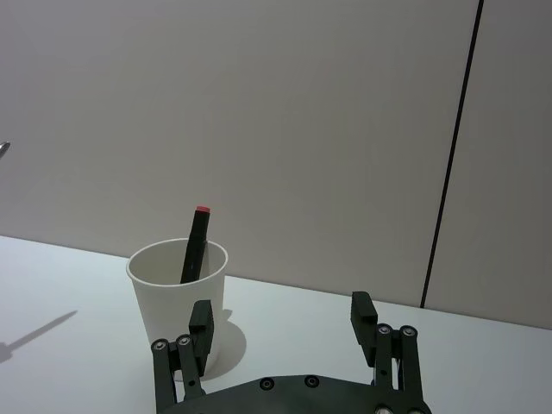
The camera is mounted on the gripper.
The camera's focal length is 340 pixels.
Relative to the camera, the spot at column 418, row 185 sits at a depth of 37.1 centimetres.
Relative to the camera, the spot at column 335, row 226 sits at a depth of 41.7 centimetres.
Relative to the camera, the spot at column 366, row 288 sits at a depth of 43.5 centimetres.
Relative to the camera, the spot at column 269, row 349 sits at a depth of 35.5 centimetres.
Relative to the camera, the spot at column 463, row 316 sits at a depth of 40.5 centimetres.
